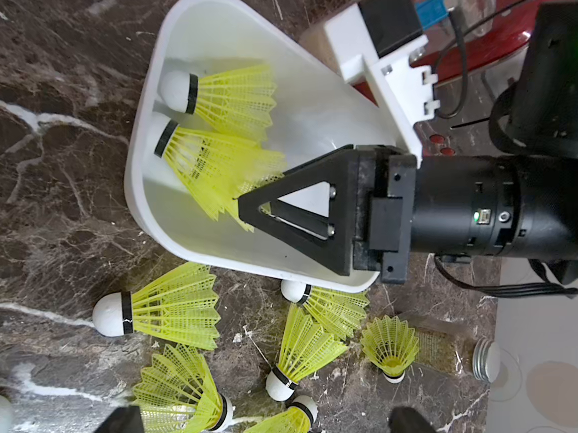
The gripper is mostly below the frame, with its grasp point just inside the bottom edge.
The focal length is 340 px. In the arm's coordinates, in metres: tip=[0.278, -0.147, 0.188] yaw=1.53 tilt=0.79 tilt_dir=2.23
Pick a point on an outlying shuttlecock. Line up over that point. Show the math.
Outlying shuttlecock: at (169, 309)
Where the gripper would land: (117, 317)
Offset right in the picture ≈ 0.029 m
Offset up in the picture ≈ 0.003 m
Picture right, in the arm's axes = (cos(yaw), sin(yaw)) = (cos(1.53), sin(1.53)) = (0.041, 0.999)
Picture up, in the arm's axes = (-sin(yaw), cos(yaw)) = (-0.999, 0.041)
Move = offset right * picture right + offset up * picture up = 0.029 * (0.041, 0.999) + 0.003 * (-0.999, 0.041) = (-0.002, 0.029) m
Goal = tip + move = (0.278, -0.147) + (-0.002, 0.029) = (0.276, -0.118) m
Distance to move = sqrt((-0.002)^2 + 0.029^2) = 0.029 m
Lined up to begin with (within 0.02 m)? 0.029 >= 0.02, so no
